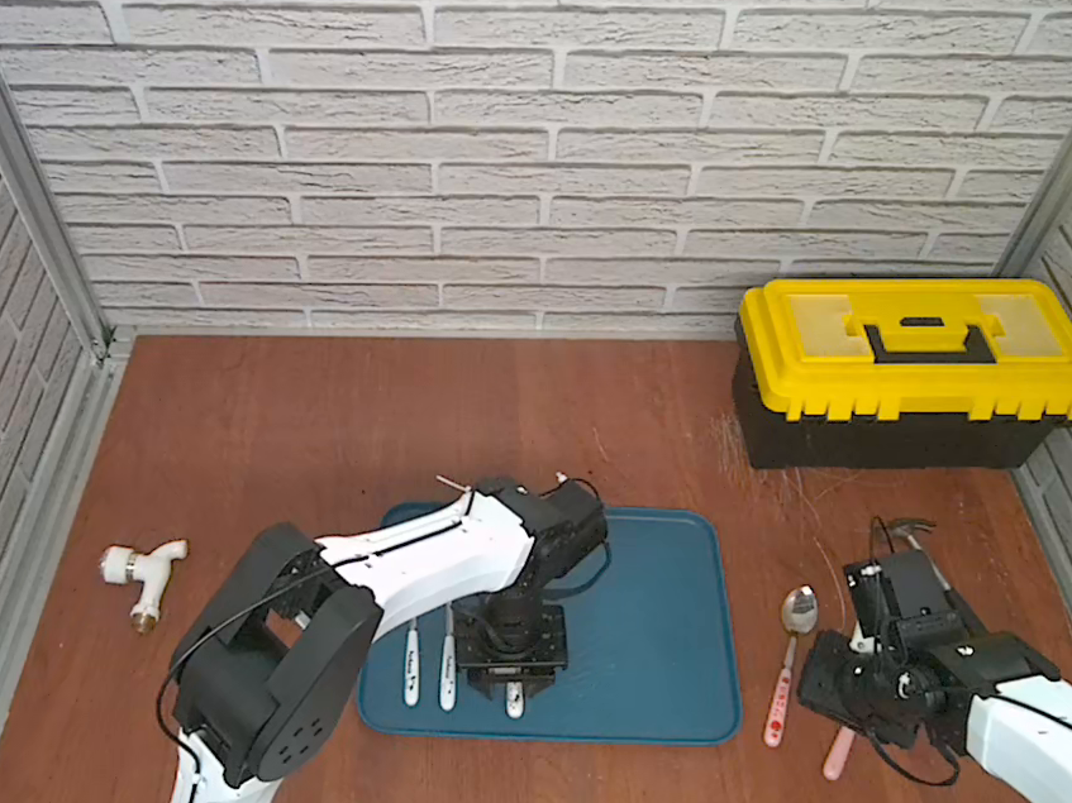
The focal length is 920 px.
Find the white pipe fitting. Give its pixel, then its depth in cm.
(119, 563), 97.3 cm
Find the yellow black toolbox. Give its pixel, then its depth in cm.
(835, 372), 97.2 cm
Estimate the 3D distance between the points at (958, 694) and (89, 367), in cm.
111.1
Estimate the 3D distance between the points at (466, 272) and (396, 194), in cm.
14.2
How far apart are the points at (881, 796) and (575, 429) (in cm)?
51.4
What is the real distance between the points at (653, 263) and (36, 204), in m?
0.752
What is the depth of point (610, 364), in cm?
120.9
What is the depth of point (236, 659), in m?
0.541
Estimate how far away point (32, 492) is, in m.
1.123
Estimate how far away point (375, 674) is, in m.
0.921
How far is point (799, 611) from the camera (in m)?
0.962
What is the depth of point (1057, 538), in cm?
109.2
